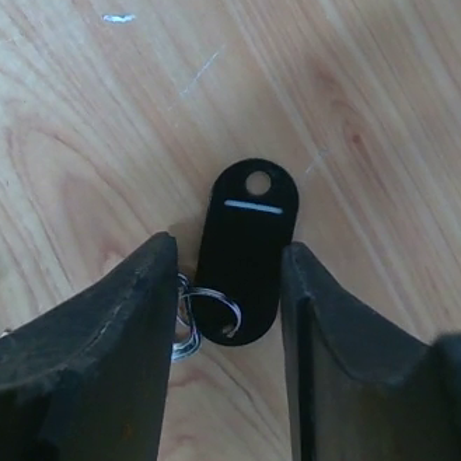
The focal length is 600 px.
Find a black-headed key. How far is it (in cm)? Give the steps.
Pixel: (248, 245)
Edge pixels: (224, 345), (263, 160)
Apparent size = √((263 - 224)² + (345 - 160)²) = 189 px
Actual size ≈ 4.9 cm
Depth = focal length × actual size / apparent size = 600 × 4.9 / 189 = 15.6 cm
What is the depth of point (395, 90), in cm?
14.6
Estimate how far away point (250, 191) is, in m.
0.148
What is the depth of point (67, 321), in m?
0.090
